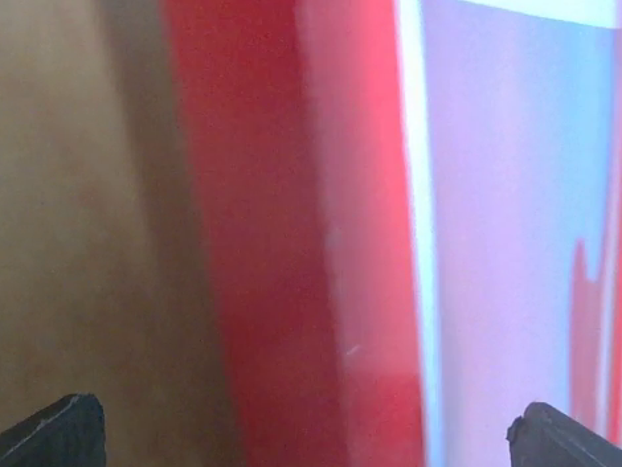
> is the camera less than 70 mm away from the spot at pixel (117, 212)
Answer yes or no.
No.
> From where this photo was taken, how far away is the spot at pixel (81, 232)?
123 mm.
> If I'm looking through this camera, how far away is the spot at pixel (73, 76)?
127 mm.
